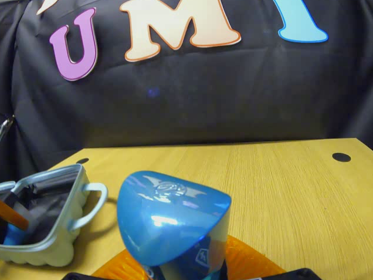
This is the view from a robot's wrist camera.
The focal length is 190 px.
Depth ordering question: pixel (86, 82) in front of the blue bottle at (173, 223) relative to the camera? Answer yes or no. no
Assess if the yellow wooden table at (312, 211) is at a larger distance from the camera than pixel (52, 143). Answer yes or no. no
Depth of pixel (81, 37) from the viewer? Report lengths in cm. 56.5 centimetres
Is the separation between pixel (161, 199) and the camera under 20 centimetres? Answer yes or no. yes
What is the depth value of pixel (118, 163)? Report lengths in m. 0.606 metres
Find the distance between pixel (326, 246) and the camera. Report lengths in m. 0.183 metres
